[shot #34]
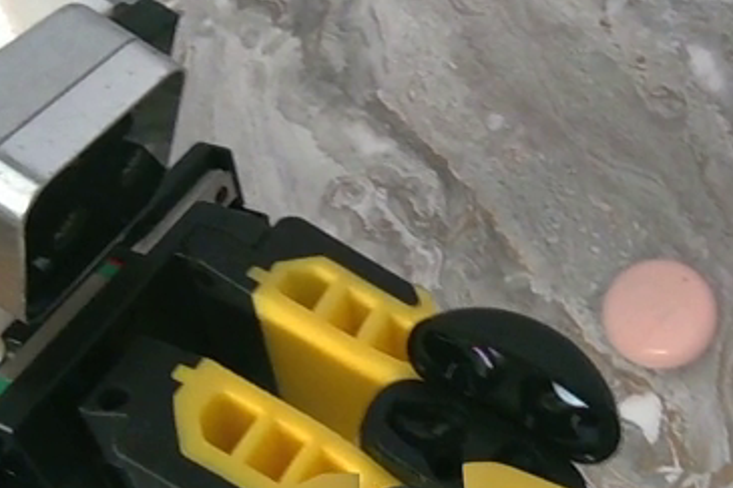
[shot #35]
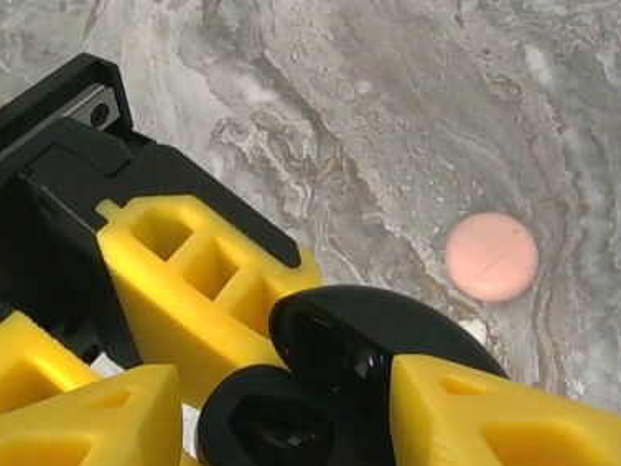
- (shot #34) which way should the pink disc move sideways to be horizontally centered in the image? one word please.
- Left
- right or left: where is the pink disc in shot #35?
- Right
